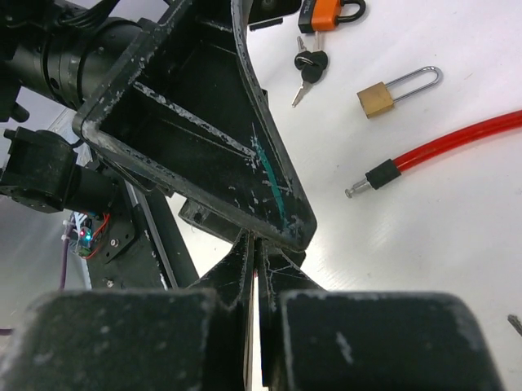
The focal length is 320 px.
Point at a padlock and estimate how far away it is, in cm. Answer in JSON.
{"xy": [376, 98], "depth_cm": 29.8}
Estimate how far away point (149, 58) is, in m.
0.11
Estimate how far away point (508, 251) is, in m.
0.22
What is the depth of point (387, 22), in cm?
33.2
